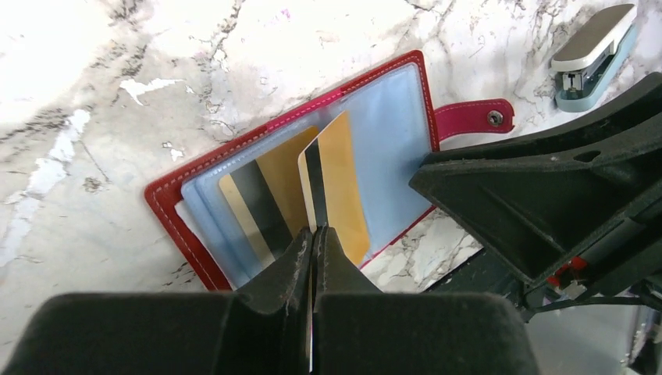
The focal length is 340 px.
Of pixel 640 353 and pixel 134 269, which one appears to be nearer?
pixel 134 269

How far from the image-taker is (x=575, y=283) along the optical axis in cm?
15.7

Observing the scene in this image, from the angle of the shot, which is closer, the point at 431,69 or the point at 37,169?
the point at 37,169

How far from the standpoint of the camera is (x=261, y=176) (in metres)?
0.15

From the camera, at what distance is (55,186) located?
0.382 ft

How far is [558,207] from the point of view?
157 mm

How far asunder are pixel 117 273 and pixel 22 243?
0.03 m

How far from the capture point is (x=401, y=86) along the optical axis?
0.625ft

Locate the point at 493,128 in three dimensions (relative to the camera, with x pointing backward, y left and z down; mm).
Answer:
(-198, -94, -37)

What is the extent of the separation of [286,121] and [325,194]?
39 millimetres

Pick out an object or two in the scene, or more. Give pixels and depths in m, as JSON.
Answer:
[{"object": "gold card", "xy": [339, 183], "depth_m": 0.165}, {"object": "stapler", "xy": [593, 51], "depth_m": 0.268}]

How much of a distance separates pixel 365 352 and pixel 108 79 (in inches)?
5.21

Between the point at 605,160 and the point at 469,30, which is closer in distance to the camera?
the point at 605,160

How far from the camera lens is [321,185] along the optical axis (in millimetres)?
154

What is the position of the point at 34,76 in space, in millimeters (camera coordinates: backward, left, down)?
(-108, 96, -37)

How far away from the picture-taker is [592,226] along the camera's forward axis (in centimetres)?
14.7

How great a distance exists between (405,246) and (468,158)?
0.236 ft

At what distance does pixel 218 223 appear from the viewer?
14.7 cm
